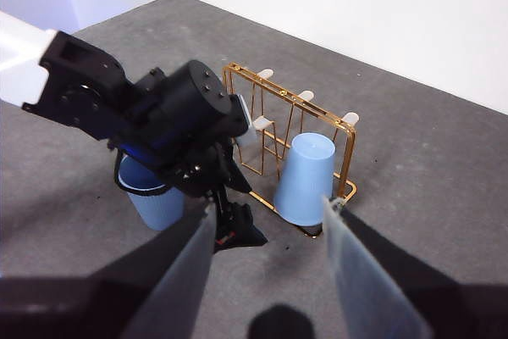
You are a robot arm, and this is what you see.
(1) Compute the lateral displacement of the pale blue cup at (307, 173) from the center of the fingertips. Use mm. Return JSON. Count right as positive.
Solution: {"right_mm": 40}
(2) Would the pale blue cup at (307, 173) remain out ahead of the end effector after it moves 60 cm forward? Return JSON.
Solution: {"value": false}
